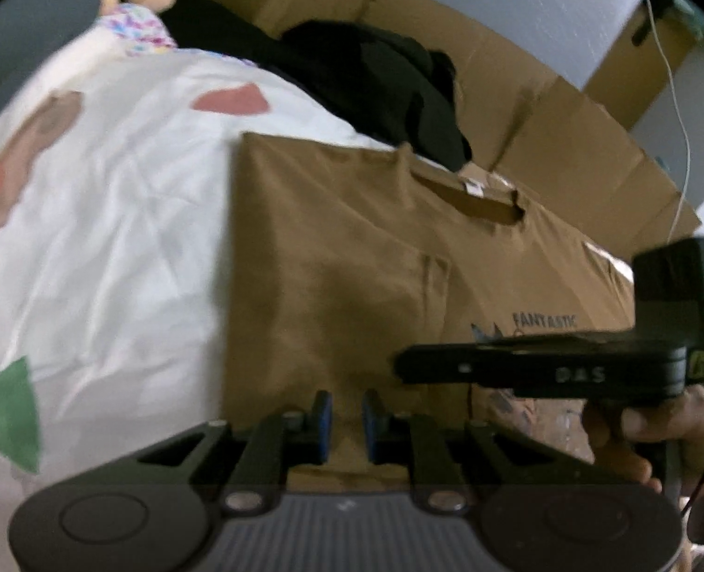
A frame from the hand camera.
Question: Work out how far the brown cotton T-shirt at x=349, y=278 is from the camera's viewpoint. Give it in mm. No need to be exact.
Answer: 234 mm.

Question: Which one's further back, pixel x=202, y=442 or pixel x=265, y=152?
Answer: Pixel x=265, y=152.

Question: Which one is closer to the lens, pixel x=249, y=281 or pixel x=316, y=471, in this image?
Answer: Pixel x=316, y=471.

